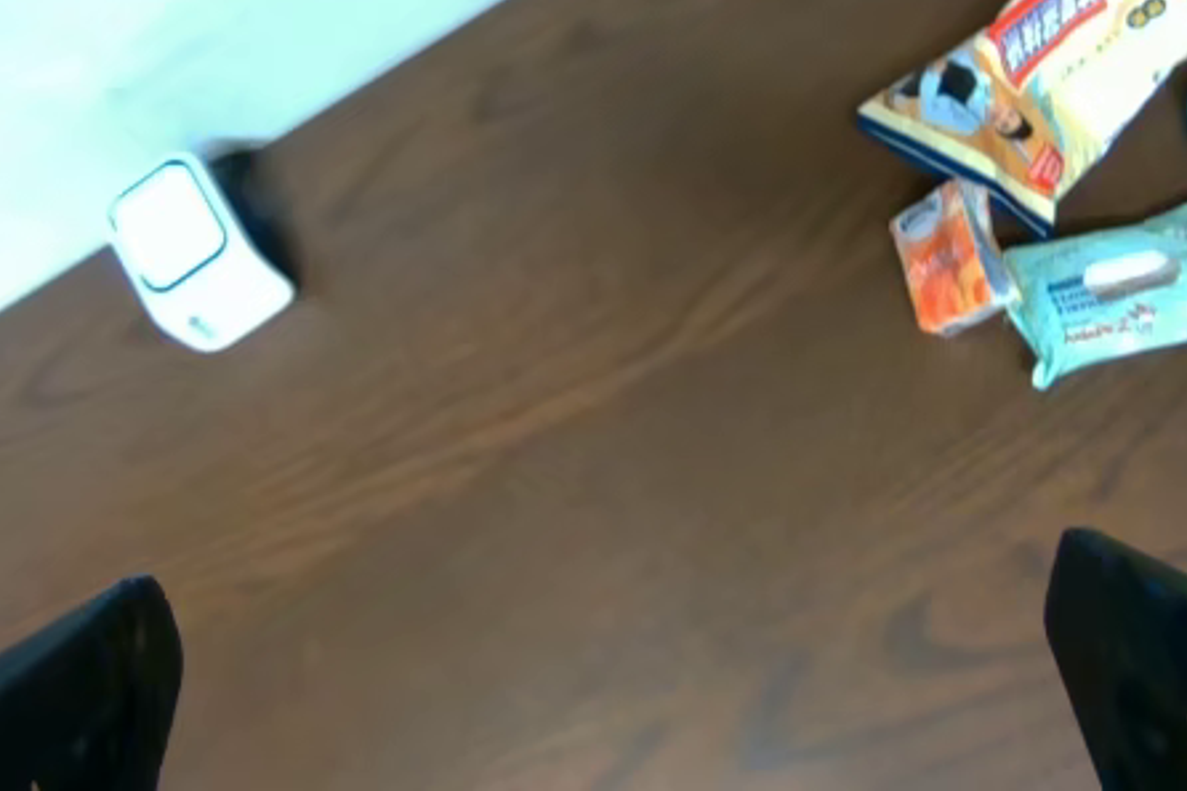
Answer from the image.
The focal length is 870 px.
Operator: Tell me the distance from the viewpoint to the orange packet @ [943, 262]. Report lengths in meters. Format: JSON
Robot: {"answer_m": 0.486}
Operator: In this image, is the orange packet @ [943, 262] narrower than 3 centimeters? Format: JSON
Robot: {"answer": false}
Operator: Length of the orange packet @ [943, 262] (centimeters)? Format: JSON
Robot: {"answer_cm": 8.0}
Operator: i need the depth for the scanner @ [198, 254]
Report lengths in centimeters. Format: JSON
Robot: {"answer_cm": 60.5}
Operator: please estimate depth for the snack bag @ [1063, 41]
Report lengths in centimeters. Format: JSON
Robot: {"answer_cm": 50.1}
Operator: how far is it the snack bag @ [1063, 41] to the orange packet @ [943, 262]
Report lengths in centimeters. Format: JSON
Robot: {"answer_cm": 15.2}
